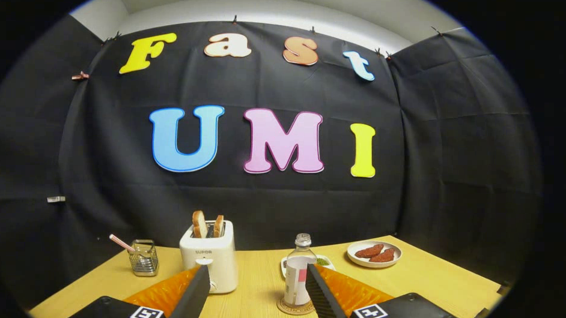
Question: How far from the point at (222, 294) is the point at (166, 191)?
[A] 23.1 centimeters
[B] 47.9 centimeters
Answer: [B] 47.9 centimeters

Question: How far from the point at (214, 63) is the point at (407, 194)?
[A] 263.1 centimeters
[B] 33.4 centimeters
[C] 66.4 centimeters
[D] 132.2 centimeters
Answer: [D] 132.2 centimeters

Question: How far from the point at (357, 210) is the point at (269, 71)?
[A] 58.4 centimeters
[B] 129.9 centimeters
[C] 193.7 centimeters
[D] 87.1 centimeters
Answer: [D] 87.1 centimeters

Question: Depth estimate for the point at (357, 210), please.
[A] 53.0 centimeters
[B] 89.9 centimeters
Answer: [B] 89.9 centimeters

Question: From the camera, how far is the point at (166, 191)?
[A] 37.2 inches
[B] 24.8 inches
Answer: [B] 24.8 inches

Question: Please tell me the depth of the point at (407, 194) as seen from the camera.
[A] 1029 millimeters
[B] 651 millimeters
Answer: [A] 1029 millimeters

